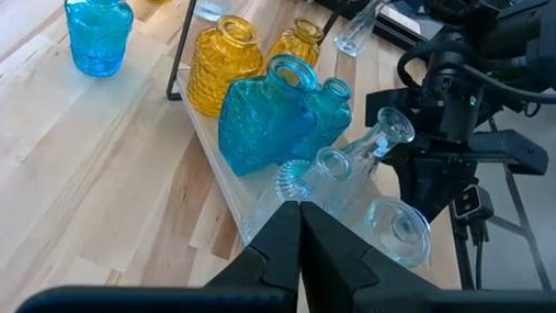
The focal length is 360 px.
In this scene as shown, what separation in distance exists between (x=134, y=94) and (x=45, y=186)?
154mm

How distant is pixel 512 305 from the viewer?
0.036 meters

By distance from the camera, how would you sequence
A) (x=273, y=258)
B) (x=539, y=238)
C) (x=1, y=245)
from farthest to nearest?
(x=539, y=238)
(x=1, y=245)
(x=273, y=258)

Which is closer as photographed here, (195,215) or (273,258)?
(273,258)

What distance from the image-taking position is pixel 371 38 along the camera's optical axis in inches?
31.34

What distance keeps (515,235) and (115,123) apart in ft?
7.857

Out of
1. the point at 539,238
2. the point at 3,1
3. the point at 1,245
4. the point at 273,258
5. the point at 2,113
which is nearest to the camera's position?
the point at 273,258

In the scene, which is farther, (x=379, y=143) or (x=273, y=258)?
(x=379, y=143)

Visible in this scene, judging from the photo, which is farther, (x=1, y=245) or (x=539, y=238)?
(x=539, y=238)

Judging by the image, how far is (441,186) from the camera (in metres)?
0.337

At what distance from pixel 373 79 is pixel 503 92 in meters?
0.399

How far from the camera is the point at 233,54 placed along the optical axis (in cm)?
35.0

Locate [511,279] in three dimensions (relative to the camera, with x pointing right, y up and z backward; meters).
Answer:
(1.229, -0.646, -1.880)

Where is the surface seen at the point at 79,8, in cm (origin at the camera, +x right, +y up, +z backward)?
(-20.8, 15.6, -36.5)

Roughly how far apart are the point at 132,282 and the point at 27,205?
0.388ft

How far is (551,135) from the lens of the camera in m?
3.220

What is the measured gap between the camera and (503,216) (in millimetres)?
2183

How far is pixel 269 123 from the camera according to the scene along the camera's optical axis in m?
0.311

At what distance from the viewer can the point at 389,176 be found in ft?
1.808

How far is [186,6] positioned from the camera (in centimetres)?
58.2

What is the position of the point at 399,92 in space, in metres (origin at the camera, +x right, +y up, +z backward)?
(0.106, 0.056, -0.312)

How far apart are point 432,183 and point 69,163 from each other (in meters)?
0.358

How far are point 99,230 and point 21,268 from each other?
6.6cm
